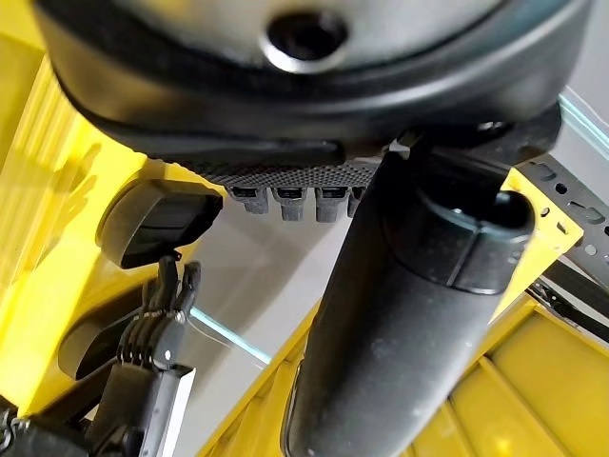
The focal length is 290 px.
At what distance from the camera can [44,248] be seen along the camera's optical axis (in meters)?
0.303

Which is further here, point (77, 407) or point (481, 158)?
point (77, 407)

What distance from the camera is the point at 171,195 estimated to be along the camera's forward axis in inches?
14.64

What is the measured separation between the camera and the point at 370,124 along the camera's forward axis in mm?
50

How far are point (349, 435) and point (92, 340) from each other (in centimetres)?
51.8

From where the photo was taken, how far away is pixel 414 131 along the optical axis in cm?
5.3

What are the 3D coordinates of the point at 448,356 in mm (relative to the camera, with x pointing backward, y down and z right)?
(-63, 25, 28)

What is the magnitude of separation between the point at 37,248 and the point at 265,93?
1.240ft

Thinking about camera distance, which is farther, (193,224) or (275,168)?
(193,224)

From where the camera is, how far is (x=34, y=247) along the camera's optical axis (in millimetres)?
290

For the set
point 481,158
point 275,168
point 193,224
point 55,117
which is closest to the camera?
point 481,158

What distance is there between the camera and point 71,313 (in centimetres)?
41.9

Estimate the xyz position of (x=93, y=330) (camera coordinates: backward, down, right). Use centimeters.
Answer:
(-43.7, 13.7, -34.3)

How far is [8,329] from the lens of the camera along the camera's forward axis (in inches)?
12.90

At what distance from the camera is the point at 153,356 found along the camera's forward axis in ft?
1.014

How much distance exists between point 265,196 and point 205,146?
68 mm

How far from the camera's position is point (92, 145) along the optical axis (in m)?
0.271

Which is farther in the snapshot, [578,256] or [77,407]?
[77,407]

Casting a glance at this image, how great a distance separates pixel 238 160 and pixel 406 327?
52 mm

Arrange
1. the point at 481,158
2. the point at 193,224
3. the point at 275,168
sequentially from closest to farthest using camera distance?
the point at 481,158 → the point at 275,168 → the point at 193,224

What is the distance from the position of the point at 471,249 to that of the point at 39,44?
0.366m

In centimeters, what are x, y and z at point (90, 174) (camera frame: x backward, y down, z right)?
(-29.5, -6.8, -23.5)

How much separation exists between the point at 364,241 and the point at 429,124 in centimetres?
2.6
